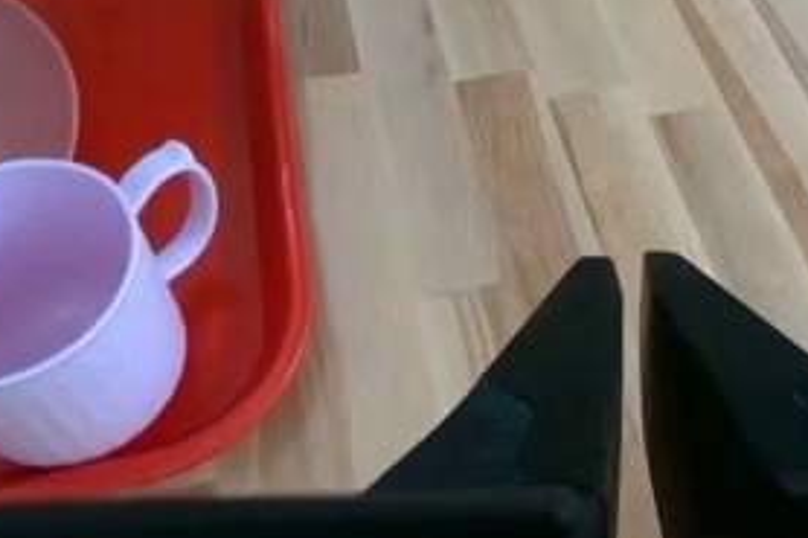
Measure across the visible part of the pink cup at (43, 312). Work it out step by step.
Real size ≈ 10.6 cm
Opposite edges: (26, 162), (60, 463)
Size in pixels = sqrt((60 - 26)^2 + (463 - 162)^2) = 303 px
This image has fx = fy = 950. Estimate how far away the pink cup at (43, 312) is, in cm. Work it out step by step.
Depth = focal length * real size / size in pixels = 950 * 10.6 / 303 = 33.2 cm
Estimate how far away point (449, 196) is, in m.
0.443
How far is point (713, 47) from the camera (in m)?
0.512
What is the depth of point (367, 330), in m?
0.400
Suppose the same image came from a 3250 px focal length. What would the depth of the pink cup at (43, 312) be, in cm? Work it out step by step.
Depth = focal length * real size / size in pixels = 3250 * 10.6 / 303 = 113.7 cm
